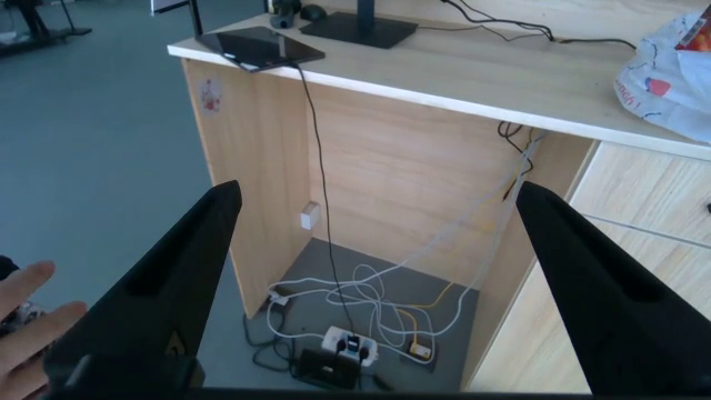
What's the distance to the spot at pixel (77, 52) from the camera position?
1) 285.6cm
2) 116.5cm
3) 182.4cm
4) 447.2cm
1) 285.6cm
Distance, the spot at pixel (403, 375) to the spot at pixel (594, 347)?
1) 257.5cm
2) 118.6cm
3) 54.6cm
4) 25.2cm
2) 118.6cm
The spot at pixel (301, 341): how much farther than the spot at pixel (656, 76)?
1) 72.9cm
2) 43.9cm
1) 72.9cm
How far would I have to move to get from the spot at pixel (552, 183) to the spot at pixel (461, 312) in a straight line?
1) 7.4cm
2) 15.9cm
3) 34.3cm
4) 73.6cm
4) 73.6cm
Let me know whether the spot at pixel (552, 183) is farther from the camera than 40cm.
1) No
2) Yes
2) Yes
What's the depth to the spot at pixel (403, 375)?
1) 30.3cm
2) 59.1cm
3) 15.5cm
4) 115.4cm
4) 115.4cm
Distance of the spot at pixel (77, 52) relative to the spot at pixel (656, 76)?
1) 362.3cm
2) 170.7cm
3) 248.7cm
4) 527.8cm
1) 362.3cm
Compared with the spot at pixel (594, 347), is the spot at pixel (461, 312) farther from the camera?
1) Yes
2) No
1) Yes
